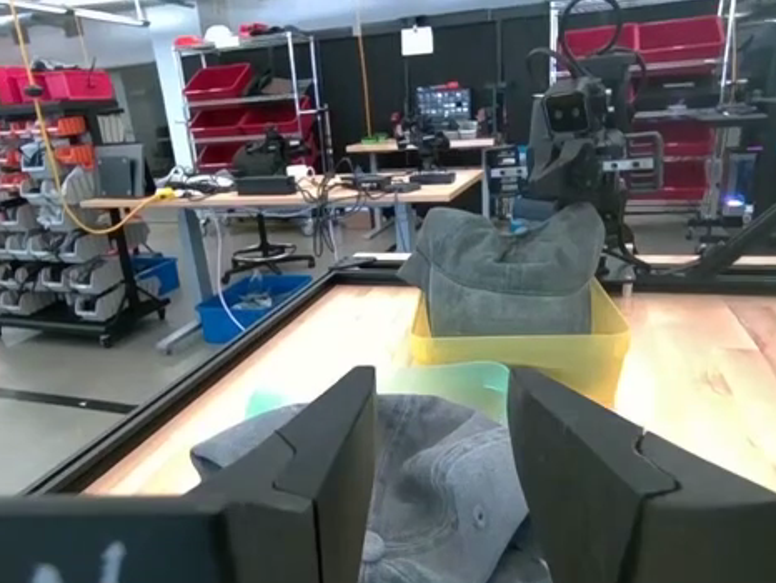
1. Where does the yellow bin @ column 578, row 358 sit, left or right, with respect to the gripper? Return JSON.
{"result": "right"}
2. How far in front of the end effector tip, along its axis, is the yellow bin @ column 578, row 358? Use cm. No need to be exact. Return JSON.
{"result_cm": 31}
